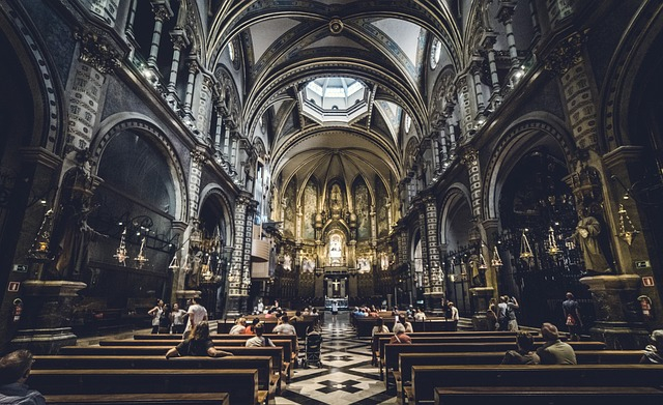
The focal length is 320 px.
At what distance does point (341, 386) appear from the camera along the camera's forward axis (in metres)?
6.15

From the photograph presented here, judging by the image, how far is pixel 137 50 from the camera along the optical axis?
10852mm

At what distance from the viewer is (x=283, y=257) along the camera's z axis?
1328 inches

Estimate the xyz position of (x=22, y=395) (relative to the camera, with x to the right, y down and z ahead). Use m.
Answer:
(-2.20, 1.37, 2.29)

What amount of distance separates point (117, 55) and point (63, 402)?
863 centimetres

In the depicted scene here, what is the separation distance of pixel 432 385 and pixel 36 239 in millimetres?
7339

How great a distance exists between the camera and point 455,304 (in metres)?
18.1

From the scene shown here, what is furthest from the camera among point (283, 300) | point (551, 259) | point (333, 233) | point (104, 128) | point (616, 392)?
point (333, 233)

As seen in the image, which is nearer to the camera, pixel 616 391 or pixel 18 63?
pixel 616 391

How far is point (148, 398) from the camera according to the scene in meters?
2.71

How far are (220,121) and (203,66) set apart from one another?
3079 mm

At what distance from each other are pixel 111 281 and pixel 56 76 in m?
7.09

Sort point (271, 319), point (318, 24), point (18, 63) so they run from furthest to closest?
point (318, 24) → point (271, 319) → point (18, 63)

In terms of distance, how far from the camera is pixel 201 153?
44.8 ft

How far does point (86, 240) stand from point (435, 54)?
63.9ft

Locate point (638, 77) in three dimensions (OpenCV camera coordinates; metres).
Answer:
(6.06, -2.47, 6.35)

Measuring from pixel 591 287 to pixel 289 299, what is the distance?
2865 cm

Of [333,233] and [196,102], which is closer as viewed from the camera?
[196,102]

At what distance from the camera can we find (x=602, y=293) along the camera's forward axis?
6.49 metres

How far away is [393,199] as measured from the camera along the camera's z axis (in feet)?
115

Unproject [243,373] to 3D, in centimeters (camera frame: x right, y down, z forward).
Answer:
(-93, 181, 340)

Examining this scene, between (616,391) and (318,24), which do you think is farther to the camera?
(318,24)

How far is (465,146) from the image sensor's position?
13375 millimetres
